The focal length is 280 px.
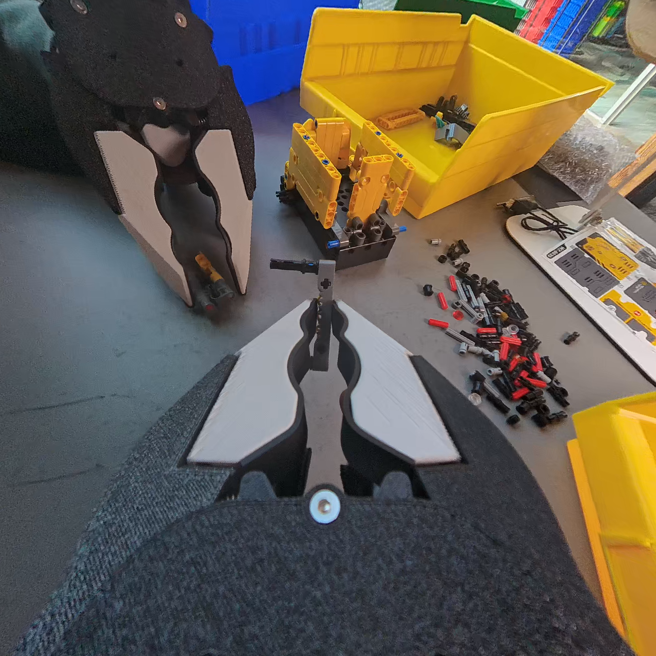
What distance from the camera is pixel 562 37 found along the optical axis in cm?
318.7

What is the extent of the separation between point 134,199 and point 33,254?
0.11 meters

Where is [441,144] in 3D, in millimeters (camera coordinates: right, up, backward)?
(158, 256, -383)

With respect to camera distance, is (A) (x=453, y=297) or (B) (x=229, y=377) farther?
(A) (x=453, y=297)

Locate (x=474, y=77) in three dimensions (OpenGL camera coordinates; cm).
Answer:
(21.7, 37.2, -40.8)

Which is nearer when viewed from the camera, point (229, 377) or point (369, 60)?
point (229, 377)

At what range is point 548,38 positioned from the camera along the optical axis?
3331 mm

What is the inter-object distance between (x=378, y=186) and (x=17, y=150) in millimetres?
301

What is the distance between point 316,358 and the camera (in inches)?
5.68

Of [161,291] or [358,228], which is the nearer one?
[161,291]

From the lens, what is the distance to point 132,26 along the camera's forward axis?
0.452ft

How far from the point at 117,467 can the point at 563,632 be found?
6.97 inches

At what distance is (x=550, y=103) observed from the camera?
9.62 inches

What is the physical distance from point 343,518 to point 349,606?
0.01 m

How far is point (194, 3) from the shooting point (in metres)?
0.43

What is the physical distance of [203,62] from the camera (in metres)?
0.15

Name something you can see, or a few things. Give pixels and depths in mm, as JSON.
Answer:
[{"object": "yellow bin", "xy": [617, 525], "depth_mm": 134}, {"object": "grey beam assembly", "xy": [325, 280], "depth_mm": 133}, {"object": "table", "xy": [71, 319], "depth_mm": 176}]

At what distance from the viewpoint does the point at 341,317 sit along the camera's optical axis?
121 millimetres
